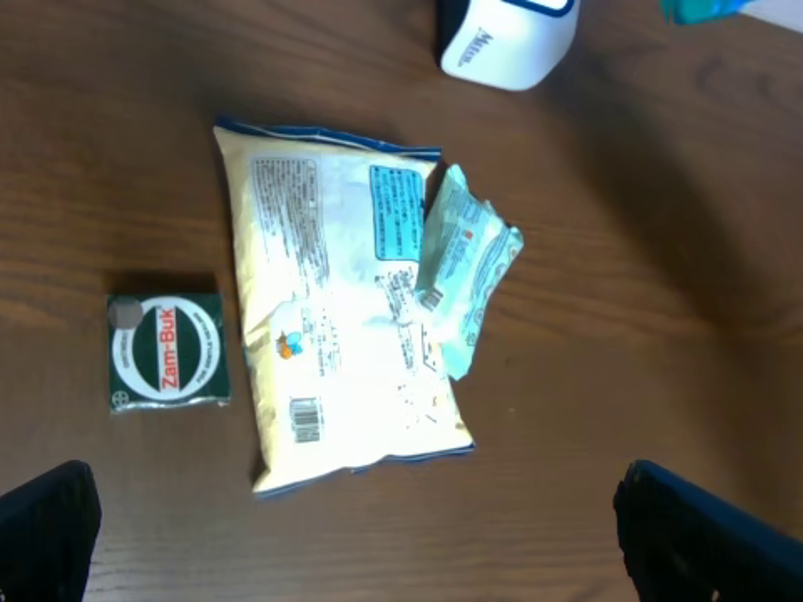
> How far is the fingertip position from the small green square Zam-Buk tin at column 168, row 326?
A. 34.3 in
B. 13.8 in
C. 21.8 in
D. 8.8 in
D
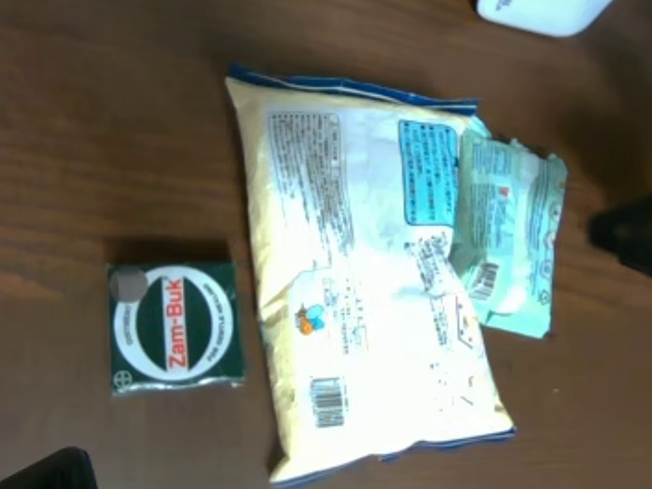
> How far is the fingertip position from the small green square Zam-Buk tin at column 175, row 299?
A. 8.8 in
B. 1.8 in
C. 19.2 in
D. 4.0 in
A
